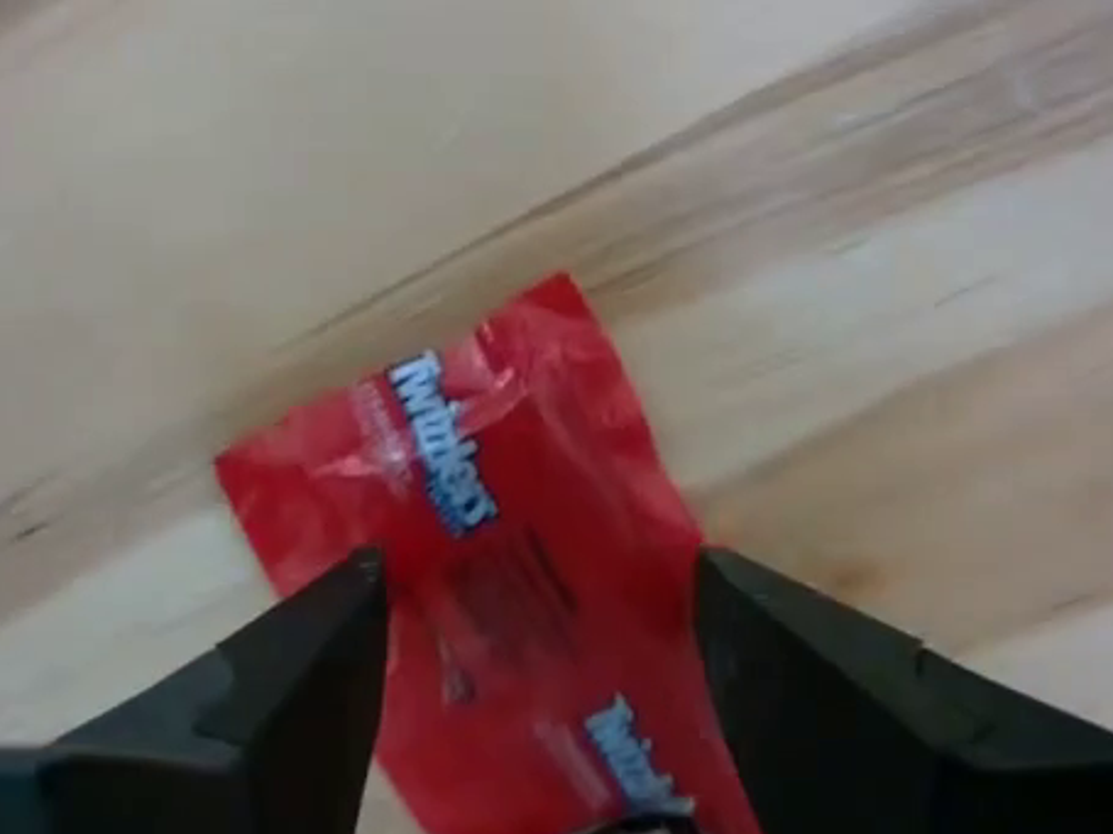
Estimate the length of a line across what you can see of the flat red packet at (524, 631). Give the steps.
Physical size ≈ 7.6 cm
Edges: (391, 366), (618, 819)
Size in pixels = sqrt((618 - 391)^2 + (819 - 366)^2) = 507 px
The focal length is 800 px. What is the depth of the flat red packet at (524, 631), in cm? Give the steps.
Distance = focal length * physical size / size in pixels = 800 * 7.6 / 507 = 12.0 cm
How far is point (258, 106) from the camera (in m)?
0.105
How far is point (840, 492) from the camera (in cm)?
11.6
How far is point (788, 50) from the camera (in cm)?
9.9
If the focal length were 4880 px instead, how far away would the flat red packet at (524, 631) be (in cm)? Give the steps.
Distance = focal length * physical size / size in pixels = 4880 * 7.6 / 507 = 73.2 cm
